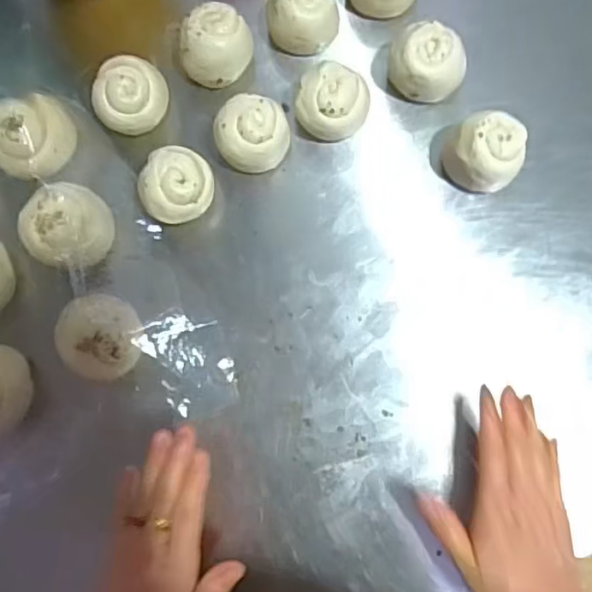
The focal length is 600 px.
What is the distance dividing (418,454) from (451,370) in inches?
2.87

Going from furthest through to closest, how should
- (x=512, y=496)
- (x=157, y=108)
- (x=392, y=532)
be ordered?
(x=157, y=108) > (x=392, y=532) > (x=512, y=496)

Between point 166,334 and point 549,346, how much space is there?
31.4 cm

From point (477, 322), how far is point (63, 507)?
0.38 metres

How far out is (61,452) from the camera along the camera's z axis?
1.650 ft

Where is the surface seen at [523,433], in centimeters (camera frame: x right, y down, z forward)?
(16.8, 10.1, 44.1)

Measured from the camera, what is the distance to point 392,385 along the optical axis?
0.49 meters

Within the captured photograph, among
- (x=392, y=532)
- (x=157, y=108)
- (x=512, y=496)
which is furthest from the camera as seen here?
(x=157, y=108)

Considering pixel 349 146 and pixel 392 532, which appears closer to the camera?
pixel 392 532

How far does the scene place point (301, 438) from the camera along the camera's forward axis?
485 mm

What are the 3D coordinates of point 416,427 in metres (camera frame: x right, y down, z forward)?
(0.097, 0.106, 0.483)

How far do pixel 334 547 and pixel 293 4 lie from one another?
0.44m

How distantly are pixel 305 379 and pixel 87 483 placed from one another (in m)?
0.21

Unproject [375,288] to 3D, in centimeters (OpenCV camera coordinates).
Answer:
(6.8, -0.6, 50.6)

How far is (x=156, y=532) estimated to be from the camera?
15.86 inches

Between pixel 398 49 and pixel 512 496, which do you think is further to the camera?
pixel 398 49

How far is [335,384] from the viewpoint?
1.614 ft

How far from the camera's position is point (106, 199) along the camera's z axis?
515mm

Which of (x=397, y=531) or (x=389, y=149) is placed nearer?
(x=397, y=531)

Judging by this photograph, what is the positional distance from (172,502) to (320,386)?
5.91 inches

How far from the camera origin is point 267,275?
0.52 meters

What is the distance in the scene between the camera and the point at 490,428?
442 millimetres

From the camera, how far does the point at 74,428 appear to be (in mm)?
507
